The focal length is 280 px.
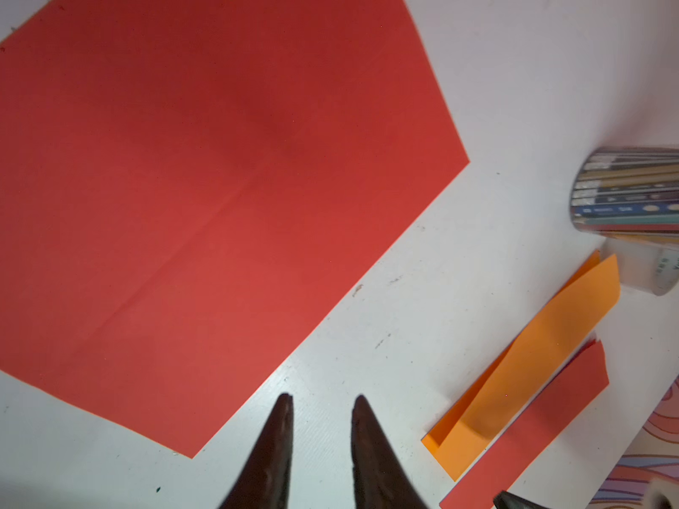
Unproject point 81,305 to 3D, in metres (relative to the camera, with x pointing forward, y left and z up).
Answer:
(0.142, 0.138, -0.026)

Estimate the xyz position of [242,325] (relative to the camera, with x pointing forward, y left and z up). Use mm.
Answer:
(186, 65, -44)

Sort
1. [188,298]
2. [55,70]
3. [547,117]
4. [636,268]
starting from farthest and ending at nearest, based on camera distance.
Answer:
[636,268] > [547,117] > [188,298] > [55,70]

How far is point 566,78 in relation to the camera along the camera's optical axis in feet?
0.844

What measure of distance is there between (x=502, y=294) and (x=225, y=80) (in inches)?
11.81

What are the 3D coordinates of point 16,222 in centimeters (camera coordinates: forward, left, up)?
(12.2, 15.2, 1.4)

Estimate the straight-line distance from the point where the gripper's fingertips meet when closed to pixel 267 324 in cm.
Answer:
10.7

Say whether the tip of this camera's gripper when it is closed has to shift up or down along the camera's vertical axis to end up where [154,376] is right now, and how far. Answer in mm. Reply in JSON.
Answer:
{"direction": "down", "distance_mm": 22}

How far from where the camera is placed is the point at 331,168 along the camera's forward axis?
0.603ft

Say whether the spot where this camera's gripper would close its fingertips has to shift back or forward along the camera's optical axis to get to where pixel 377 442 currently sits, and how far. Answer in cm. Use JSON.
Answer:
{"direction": "back", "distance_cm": 2.2}

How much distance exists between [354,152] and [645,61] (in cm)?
33.1

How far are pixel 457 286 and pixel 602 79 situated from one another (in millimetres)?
225

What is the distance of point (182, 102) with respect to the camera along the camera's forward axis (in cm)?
13.9

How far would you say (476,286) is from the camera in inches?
11.01

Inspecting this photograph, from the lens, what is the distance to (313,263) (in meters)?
0.197

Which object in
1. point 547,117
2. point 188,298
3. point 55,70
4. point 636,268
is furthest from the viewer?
point 636,268

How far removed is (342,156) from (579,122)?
9.76 inches

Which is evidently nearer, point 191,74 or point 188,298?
point 191,74

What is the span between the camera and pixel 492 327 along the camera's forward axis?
0.309 metres

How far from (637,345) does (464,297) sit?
43.5cm

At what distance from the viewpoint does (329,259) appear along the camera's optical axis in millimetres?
201

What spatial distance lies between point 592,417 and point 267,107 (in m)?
0.649

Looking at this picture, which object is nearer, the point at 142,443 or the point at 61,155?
the point at 61,155

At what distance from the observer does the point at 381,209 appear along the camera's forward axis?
0.687 feet

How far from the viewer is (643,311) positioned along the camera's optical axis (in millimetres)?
470

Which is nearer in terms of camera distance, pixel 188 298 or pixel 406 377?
pixel 188 298

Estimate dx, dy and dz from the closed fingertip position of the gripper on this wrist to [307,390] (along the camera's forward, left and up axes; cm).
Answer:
(12.9, 1.9, -5.1)
